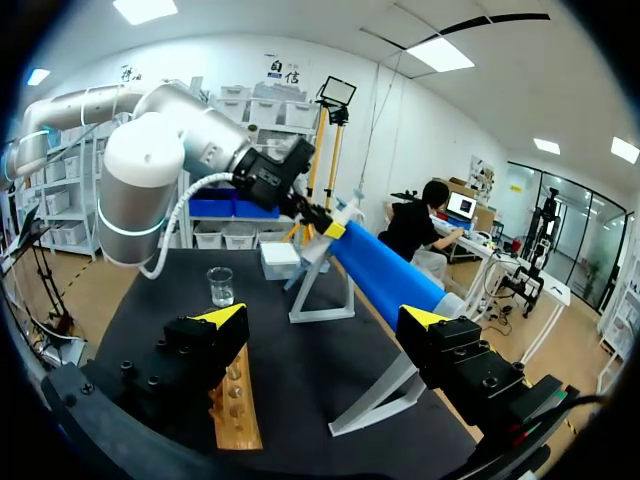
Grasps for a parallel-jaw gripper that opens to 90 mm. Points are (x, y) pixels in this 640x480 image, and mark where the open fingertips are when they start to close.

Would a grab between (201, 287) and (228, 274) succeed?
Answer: Yes

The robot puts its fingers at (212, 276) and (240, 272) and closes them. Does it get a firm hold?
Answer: No

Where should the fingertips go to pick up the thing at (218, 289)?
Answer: [[204, 285], [237, 282]]

